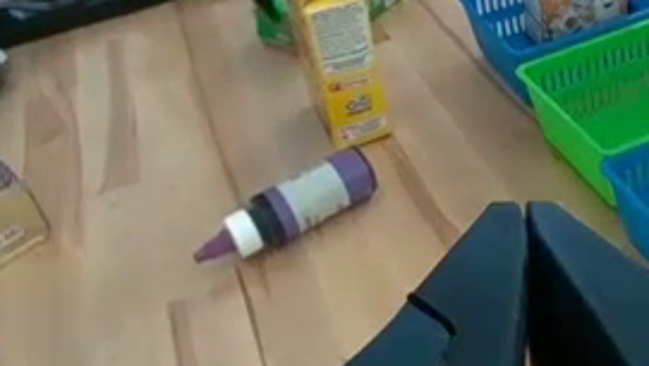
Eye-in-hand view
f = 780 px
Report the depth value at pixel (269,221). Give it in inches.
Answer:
19.3 in
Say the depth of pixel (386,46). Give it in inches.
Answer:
26.1 in
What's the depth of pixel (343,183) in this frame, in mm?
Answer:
499 mm
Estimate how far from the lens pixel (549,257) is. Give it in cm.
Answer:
8.5 cm
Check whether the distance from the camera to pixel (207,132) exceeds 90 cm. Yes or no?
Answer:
No
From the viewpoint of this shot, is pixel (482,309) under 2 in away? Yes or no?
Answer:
No
